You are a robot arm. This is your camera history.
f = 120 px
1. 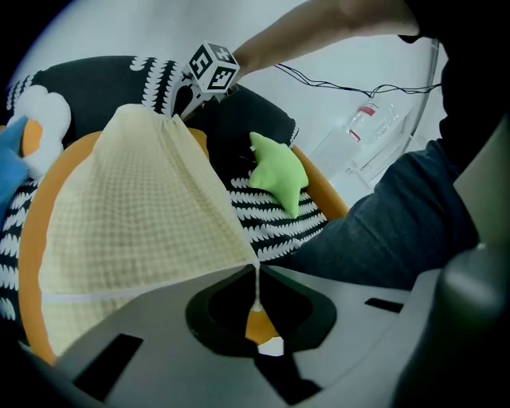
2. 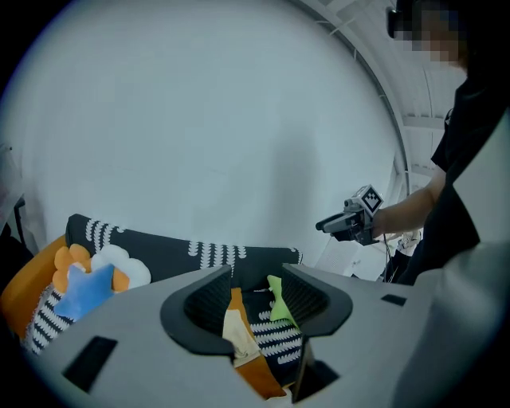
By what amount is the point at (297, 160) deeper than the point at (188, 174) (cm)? 17.7 centimetres.
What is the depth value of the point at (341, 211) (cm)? 98.7 centimetres.
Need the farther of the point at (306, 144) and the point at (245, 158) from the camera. The point at (306, 144).
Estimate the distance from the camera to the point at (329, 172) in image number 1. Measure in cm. 84.2 centimetres.
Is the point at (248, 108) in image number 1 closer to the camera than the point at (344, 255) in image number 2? Yes.
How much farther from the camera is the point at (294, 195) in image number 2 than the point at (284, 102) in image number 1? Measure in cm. 24.5 centimetres.
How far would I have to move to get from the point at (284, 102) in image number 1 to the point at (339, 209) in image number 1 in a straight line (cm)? 59.8 centimetres.
